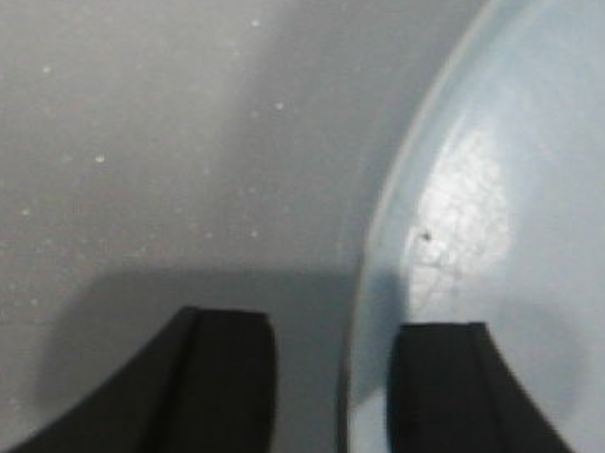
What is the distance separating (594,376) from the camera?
14.6 cm

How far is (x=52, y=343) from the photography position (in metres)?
0.12

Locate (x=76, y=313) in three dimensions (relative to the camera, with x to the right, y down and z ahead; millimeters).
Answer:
(-32, 12, 119)

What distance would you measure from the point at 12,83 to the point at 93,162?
0.58 inches

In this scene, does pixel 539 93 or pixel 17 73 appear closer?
pixel 17 73

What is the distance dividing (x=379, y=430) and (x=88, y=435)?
63 mm

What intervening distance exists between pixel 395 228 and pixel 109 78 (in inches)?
1.94

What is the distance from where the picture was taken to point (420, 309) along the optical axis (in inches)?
5.24

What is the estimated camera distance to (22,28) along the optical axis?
108 mm

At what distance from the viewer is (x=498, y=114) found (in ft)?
0.42

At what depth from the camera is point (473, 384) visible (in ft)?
0.32

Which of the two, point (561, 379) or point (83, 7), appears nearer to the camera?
point (83, 7)

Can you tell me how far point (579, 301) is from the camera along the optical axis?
0.463 feet

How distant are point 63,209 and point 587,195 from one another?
0.09m

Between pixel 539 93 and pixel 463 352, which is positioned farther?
pixel 539 93

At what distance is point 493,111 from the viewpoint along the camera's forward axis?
0.423 ft

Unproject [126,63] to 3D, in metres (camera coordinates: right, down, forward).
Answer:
(-0.024, -0.022, 0.113)

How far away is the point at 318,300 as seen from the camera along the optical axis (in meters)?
0.13

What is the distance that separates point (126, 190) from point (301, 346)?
3.8 centimetres

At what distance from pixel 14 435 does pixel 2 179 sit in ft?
0.12

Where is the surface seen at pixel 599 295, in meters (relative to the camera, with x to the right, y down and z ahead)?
(0.053, 0.012, 0.142)
